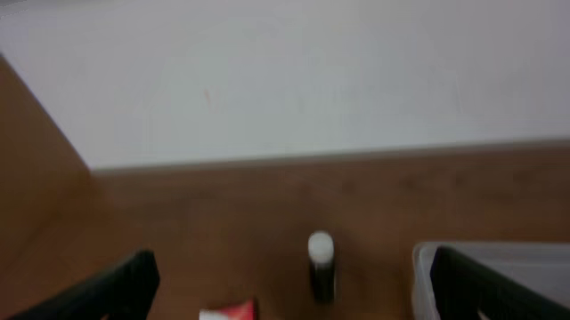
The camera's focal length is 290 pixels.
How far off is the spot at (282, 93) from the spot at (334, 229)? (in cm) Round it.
About 27 centimeters, straight-line.
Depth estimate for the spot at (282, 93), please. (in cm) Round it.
Close to 55 centimeters.
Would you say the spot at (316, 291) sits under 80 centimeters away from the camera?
yes
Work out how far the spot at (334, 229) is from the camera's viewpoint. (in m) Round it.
It's 0.49 meters away.
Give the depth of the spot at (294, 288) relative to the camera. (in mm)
Roughly 420 millimeters from the viewpoint.
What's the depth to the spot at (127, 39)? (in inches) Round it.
It's 20 inches away.
